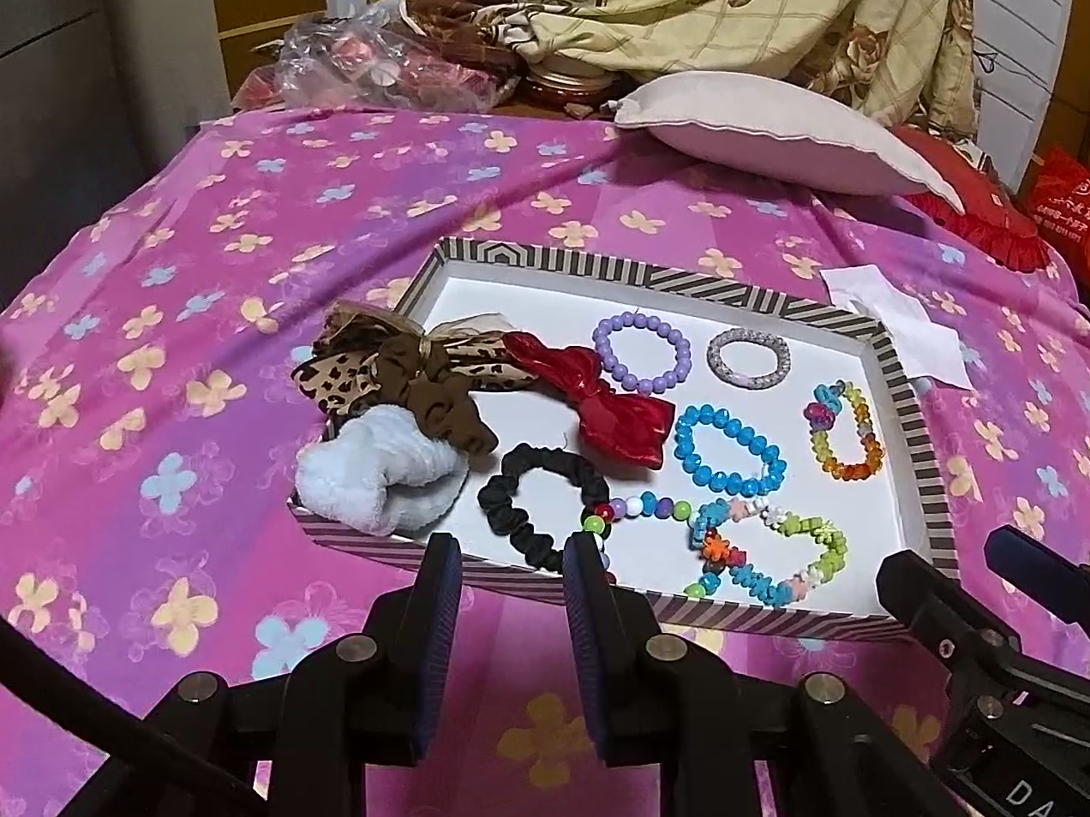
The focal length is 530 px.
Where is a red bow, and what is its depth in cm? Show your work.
Pixel: (631, 427)
Opposite edges: (503, 336), (663, 446)
Size in the image = √((663 - 503)² + (446 - 336)²) = 194 px
Physical size ≈ 10.5 cm
Distance = focal length · physical size / size in the image = 530 · 10.5 / 194 = 28.7 cm
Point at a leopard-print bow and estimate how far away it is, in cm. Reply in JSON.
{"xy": [374, 354], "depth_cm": 26.6}
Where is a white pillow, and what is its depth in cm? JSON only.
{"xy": [745, 122], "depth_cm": 42.9}
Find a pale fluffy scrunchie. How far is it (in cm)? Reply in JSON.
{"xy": [383, 478], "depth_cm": 19.6}
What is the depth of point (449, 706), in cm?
19.7
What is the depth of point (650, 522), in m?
0.254
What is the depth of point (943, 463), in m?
0.276
